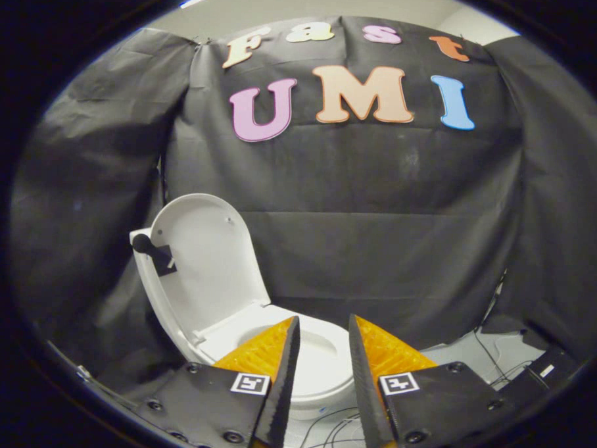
How far off is the surface at <310, 137> from whoever took this picture? Reply in plain English. That's 71.6 cm.
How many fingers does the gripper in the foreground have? Two fingers
Which is the closer of the two, the toilet lid @ <208, 268> or the surface at <301, 77>? Reply in plain English. The toilet lid @ <208, 268> sits closer.
The surface at <430, 116> — depth? Reply in plain English. That's 56.4 cm.
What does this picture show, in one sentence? A wide-angle view from a two-fingered gripper facing a white toilet with its lid up, with black fabric and colourful letters behind it.
I need to know which is nearer the camera, the surface at <440, 327> or the point @ <149, 247>. Reply in plain English. The point @ <149, 247> is closer to the camera.
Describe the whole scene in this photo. A white toilet with its lid raised stands in front of black fabric hung like walls around the space. Colourful letters on the fabric spell "Fast UMI". In the foreground, a gripper with two orange and black fingers and square black-and-white markers points toward the toilet.
